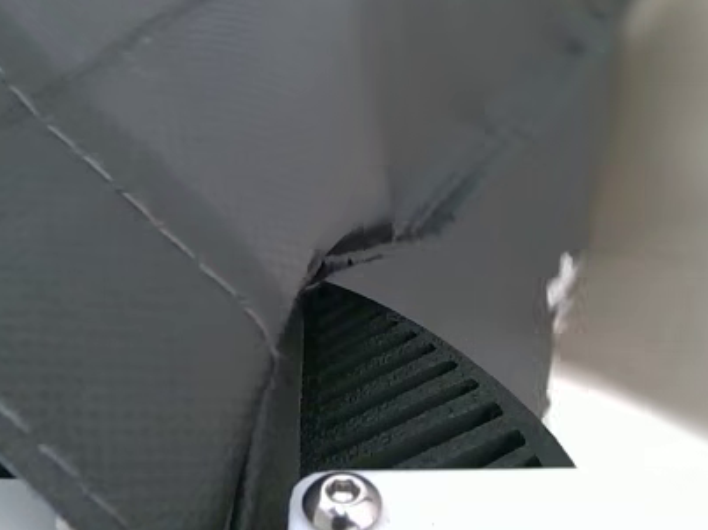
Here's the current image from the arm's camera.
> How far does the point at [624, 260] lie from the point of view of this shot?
Roughly 0.347m from the viewpoint.
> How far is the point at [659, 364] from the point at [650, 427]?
Estimated: 0.028m.
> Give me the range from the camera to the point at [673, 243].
Its depth is about 0.329m.
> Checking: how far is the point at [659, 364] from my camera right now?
Maybe 0.318m.
